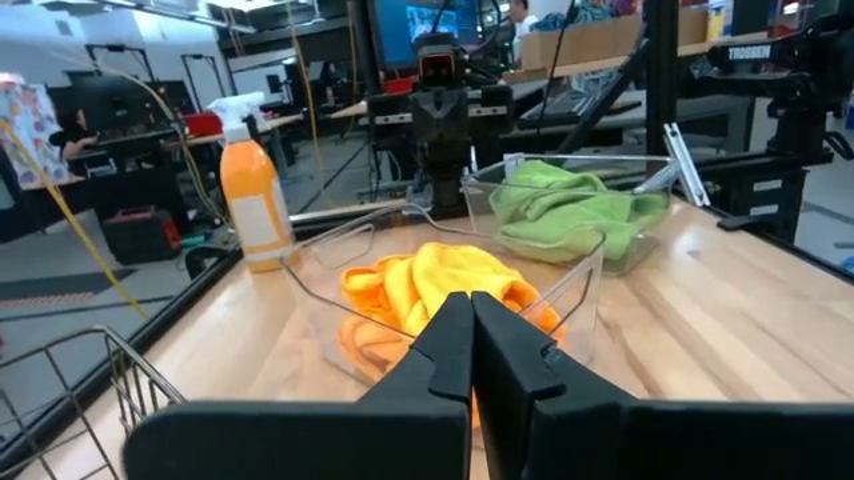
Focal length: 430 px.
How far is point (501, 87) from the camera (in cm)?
54.7
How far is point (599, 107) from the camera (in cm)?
70.8
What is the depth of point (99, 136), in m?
3.906
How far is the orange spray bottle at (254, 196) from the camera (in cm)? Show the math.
True size ~ 25.8 cm
Edges: (233, 96), (270, 269)
Apparent size = sqrt((270 - 233)**2 + (269 - 96)**2) = 177 px
Distance from the camera = focal length * true size / apparent size = 430 * 25.8 / 177 = 62.7 cm
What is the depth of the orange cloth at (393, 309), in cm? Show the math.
True size ~ 15.9 cm
Edges: (337, 337), (496, 259)
Apparent size = sqrt((496 - 337)**2 + (337 - 259)**2) = 177 px
Distance from the camera = focal length * true size / apparent size = 430 * 15.9 / 177 = 38.6 cm
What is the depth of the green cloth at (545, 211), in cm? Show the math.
True size ~ 18.6 cm
Edges: (490, 197), (636, 235)
Apparent size = sqrt((636 - 490)**2 + (235 - 197)**2) = 151 px
Distance from the camera = focal length * true size / apparent size = 430 * 18.6 / 151 = 53.0 cm
